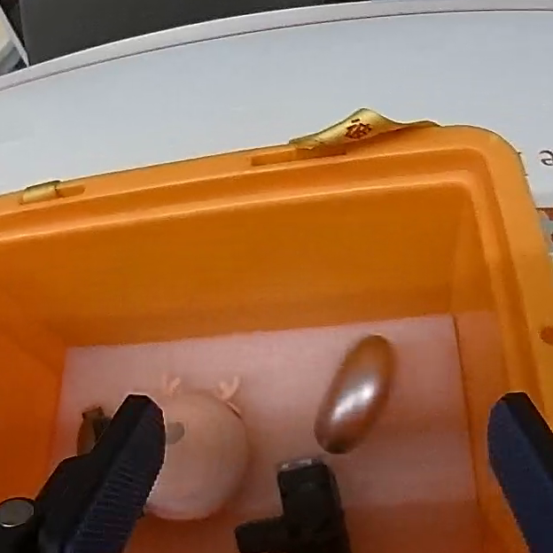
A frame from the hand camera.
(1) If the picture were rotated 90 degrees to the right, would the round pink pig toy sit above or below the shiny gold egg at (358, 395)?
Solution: Above
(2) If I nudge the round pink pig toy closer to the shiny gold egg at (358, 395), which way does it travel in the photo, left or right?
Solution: Right
